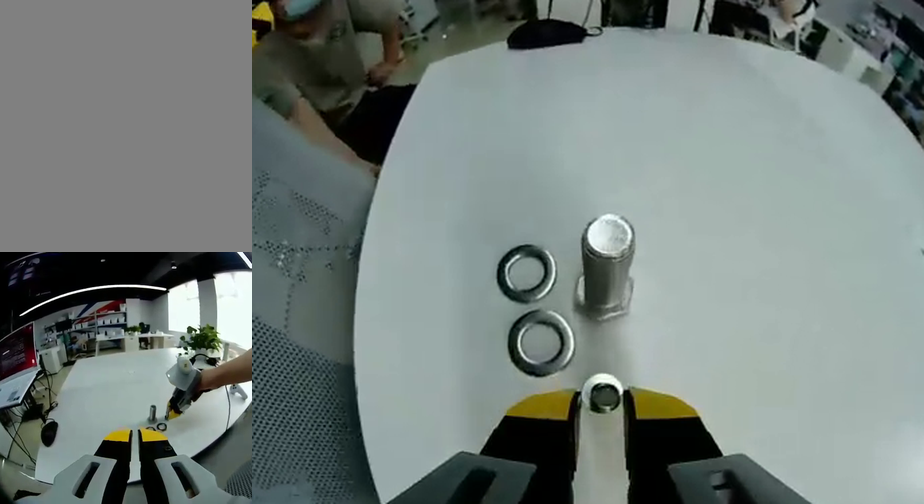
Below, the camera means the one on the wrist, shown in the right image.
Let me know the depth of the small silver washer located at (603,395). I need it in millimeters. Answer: 118 mm
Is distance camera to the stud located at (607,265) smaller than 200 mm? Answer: Yes
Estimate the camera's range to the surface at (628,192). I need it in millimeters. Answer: 188 mm
